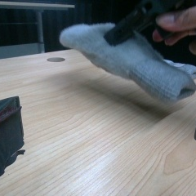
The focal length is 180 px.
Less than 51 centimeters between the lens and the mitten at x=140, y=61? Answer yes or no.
yes
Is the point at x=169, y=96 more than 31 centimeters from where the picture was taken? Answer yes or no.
no
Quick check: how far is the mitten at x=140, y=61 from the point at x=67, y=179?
17.0 centimeters
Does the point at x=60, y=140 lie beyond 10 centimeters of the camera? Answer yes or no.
yes
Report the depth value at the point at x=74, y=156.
17.4 centimeters
